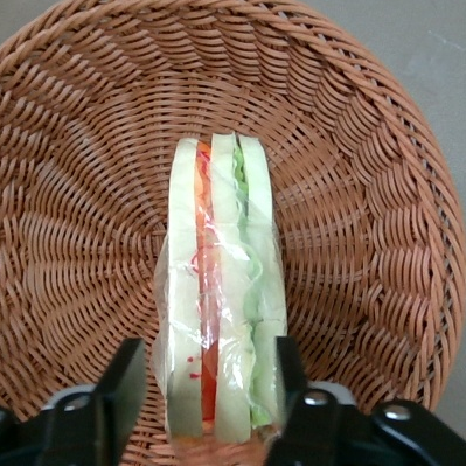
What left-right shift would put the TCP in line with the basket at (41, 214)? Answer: 11.2 centimeters to the left
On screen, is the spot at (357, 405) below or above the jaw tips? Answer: below
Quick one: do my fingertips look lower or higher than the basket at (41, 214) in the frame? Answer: lower
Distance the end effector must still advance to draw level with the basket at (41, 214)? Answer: roughly 12.8 centimeters
